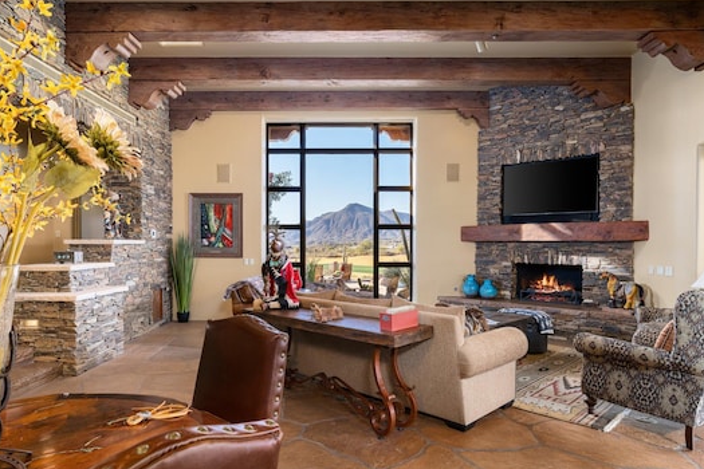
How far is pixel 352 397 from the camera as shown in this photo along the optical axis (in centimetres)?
356

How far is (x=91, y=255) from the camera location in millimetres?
5194

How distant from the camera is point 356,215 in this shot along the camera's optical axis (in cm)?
755

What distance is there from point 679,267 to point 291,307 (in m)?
4.31

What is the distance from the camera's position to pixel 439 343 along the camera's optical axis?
10.2 ft

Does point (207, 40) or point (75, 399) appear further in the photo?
point (207, 40)

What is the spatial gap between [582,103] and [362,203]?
344 cm

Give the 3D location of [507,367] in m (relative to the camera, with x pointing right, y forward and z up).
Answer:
(1.17, 3.44, -1.01)

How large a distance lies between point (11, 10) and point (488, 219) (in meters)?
6.17

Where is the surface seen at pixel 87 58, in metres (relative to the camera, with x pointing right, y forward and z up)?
(-2.64, 4.57, 1.76)

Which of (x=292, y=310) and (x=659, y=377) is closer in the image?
(x=659, y=377)

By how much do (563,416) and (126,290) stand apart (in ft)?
15.0

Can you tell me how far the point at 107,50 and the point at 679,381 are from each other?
5630mm

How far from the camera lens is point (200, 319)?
714 cm

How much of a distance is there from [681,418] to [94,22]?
19.2 feet

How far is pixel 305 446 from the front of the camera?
9.32ft

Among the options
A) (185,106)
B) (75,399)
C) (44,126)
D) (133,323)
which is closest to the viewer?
(44,126)

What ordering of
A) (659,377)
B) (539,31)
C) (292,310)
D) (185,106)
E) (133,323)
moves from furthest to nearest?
(185,106) > (133,323) > (539,31) > (292,310) > (659,377)

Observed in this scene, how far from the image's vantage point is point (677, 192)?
5.14 meters

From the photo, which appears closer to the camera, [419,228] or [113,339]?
[113,339]

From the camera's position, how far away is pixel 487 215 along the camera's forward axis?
713cm

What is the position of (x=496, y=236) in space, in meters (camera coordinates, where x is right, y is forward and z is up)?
(2.15, 6.81, -0.03)

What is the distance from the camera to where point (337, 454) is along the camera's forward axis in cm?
274
